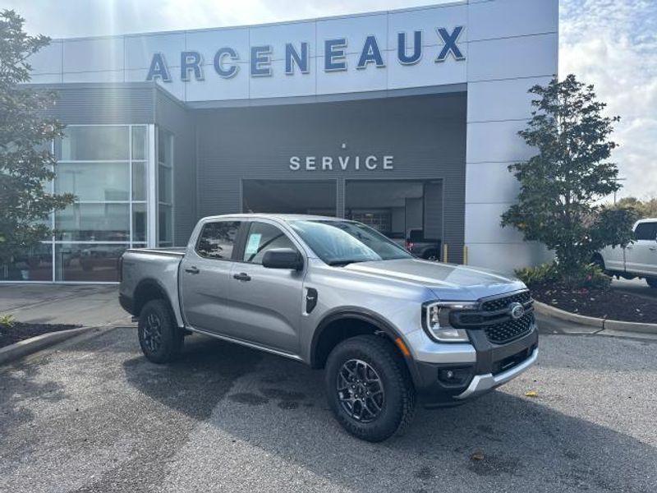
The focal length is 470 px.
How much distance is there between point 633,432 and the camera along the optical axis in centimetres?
397

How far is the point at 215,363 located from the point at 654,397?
15.7 feet

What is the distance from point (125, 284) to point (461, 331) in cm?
467

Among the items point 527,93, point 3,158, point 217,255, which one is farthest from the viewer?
point 527,93

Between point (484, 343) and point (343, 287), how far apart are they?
3.84 ft

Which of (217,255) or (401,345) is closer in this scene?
(401,345)

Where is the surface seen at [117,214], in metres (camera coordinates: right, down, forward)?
(-5.80, -0.89, 13.02)

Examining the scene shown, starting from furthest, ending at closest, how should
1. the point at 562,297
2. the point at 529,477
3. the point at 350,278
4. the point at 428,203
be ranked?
the point at 428,203
the point at 562,297
the point at 350,278
the point at 529,477

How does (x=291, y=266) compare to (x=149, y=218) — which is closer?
(x=291, y=266)

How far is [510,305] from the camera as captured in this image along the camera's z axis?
3.81 metres

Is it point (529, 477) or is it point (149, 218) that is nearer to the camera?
point (529, 477)

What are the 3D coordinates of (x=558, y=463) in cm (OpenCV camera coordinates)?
(168, 159, 345)

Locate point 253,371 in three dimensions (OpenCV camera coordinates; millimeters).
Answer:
(-874, 1457, 5500)

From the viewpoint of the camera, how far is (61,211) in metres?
13.1

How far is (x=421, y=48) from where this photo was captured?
13.6 m

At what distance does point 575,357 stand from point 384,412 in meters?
3.83

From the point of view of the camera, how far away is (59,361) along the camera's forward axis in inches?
235

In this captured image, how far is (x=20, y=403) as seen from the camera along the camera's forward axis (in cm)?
460

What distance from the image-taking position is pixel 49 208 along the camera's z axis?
698 cm

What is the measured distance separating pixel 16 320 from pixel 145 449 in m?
6.21

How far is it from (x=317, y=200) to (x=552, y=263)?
58.3ft

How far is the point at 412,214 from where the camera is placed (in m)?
26.3

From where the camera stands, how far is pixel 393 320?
3.58 metres
